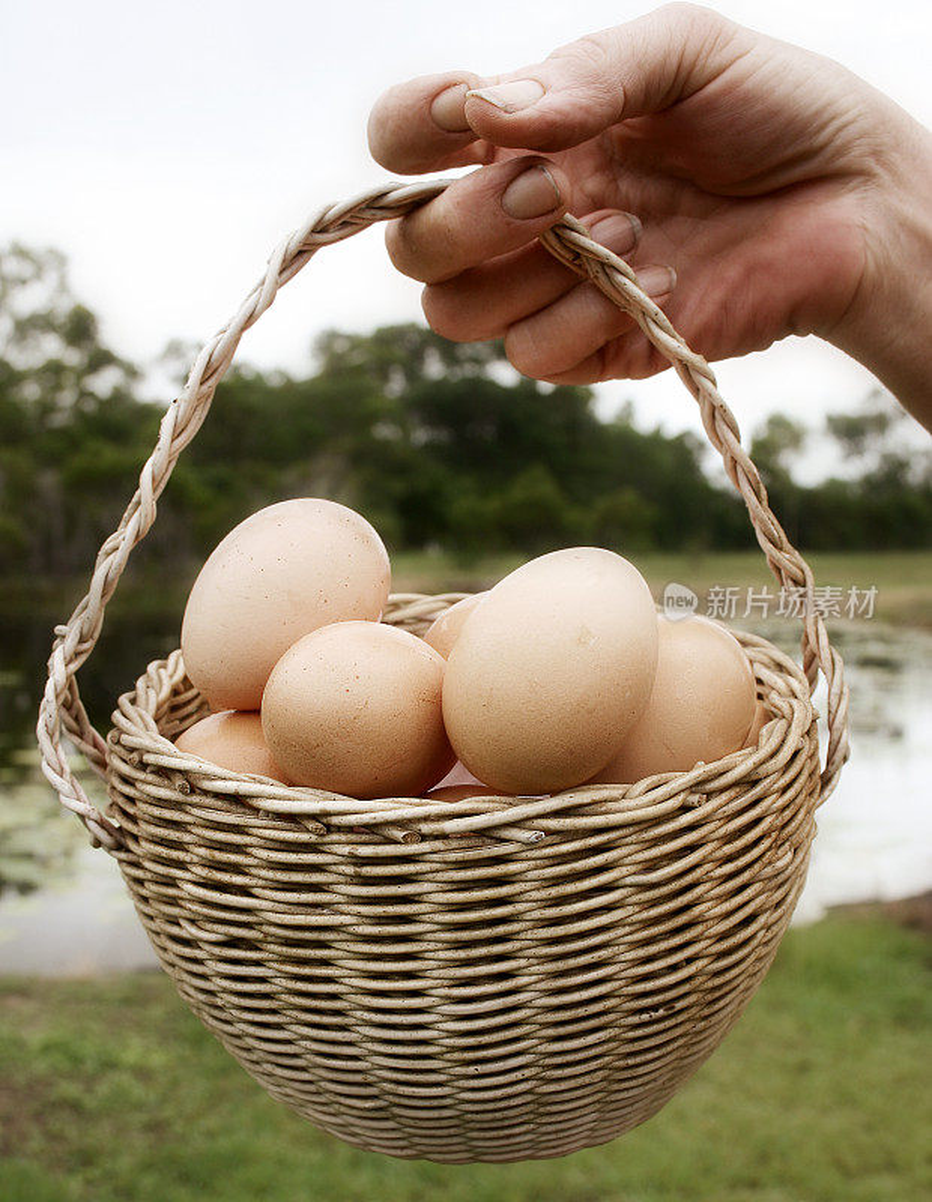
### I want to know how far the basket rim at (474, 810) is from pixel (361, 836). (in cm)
Roughly 2.4 centimetres

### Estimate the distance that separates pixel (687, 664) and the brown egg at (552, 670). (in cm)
Roughly 5.2 centimetres

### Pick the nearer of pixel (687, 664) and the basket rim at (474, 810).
The basket rim at (474, 810)

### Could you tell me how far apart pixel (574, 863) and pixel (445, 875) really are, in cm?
Roughly 2.7 centimetres

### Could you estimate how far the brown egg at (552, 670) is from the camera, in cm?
Roughly 33.6 centimetres

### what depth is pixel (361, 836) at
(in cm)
Roughly 30.9 centimetres

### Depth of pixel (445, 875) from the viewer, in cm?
Roughly 30.7 centimetres

